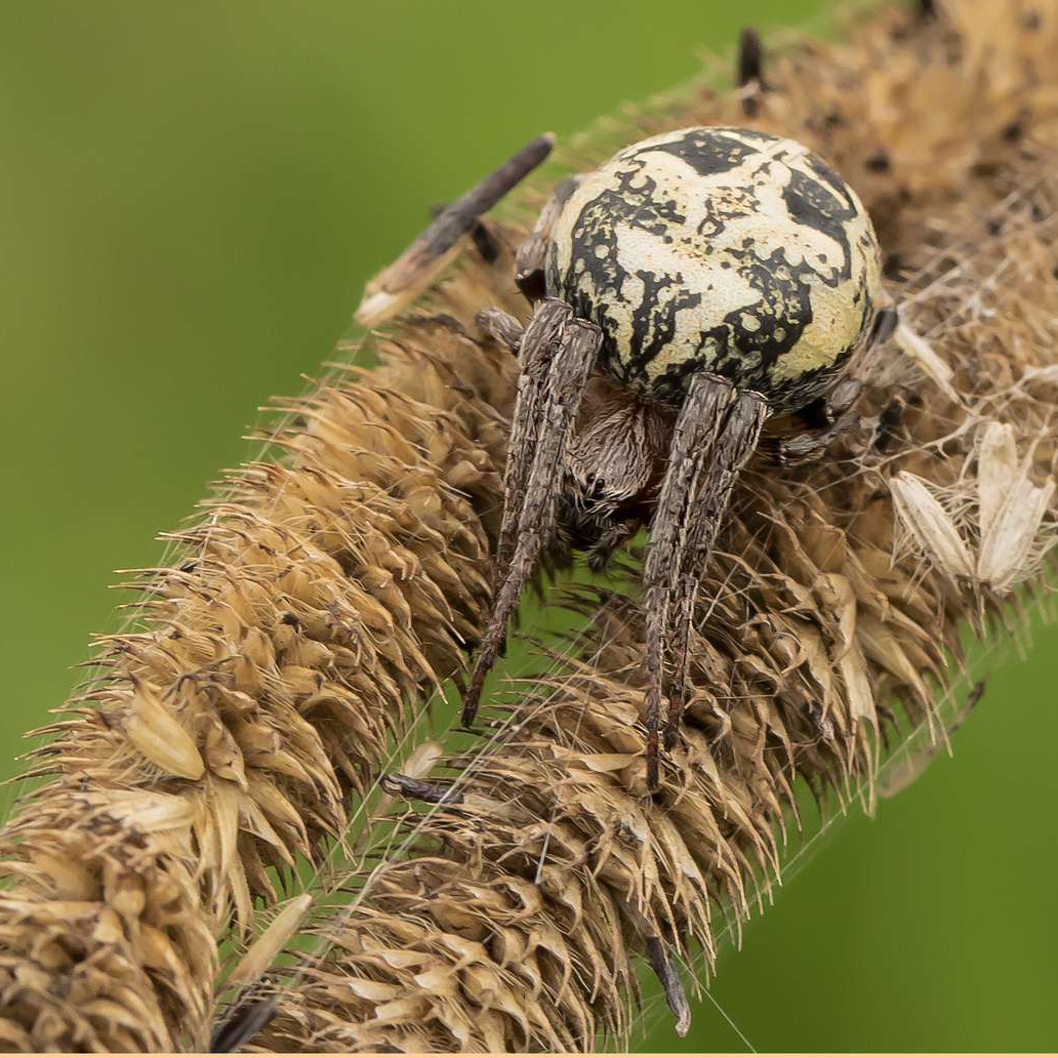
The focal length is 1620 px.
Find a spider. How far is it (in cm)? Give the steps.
Position in the image: (669, 359)
Edges: (469, 726), (746, 134)
Span in the image = sqrt((746 - 469)^2 + (726 - 134)^2) = 654 px
True span ≈ 1.4 cm
Depth = focal length * true span / span in the image = 1620 * 1.4 / 654 = 3.5 cm
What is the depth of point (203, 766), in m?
0.028
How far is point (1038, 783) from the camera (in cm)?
4.5
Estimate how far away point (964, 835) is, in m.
0.044
